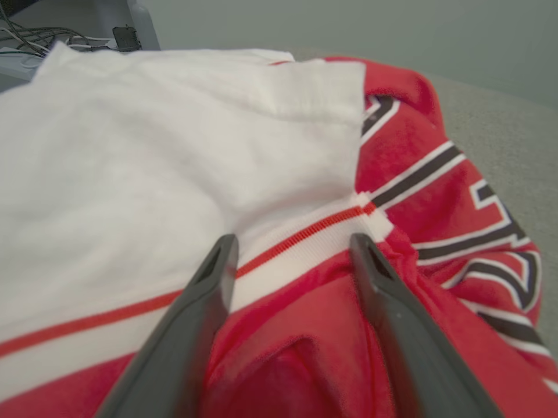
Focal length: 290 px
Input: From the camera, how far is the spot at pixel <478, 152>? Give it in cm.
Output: 18.0
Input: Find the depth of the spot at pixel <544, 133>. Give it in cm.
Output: 20.0
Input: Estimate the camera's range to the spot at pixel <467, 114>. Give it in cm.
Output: 21.0
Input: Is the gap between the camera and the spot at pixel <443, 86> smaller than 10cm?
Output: No
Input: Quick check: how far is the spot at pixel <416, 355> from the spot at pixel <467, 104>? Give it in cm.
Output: 23.3
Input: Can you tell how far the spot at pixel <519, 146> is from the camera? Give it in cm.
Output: 18.8
